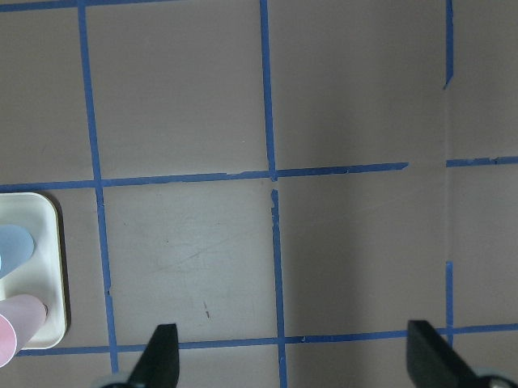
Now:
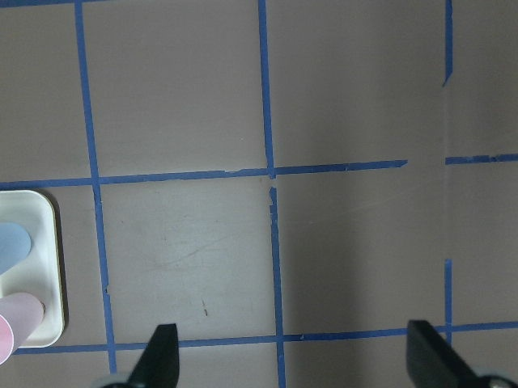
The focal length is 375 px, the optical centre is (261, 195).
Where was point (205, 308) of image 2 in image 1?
[206, 310]
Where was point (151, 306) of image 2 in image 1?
[153, 308]
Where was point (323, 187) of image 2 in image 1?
[324, 189]
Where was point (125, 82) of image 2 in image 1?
[127, 85]
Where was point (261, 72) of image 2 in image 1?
[262, 75]
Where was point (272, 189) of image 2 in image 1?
[273, 191]
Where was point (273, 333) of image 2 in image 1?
[275, 335]
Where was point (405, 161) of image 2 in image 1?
[406, 163]
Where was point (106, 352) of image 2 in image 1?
[108, 354]
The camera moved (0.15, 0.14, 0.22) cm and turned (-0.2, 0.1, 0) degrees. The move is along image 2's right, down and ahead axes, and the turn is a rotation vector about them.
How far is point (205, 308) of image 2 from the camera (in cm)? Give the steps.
In image 1: (206, 310)
Lens distortion: small
With the camera's turn undone = (206, 310) rotated by (0.2, -0.1, 0) degrees = (205, 309)
Parallax in y = 309 - 308 = 1 px, too small to triangulate
Estimated depth: about 53.2 cm
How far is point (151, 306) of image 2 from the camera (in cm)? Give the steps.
In image 1: (153, 308)
Lens distortion: small
With the camera's turn undone = (153, 308) rotated by (0.2, -0.1, 0) degrees = (152, 307)
Parallax in x = 152 - 151 = 1 px, too small to triangulate
Estimated depth: about 53.1 cm
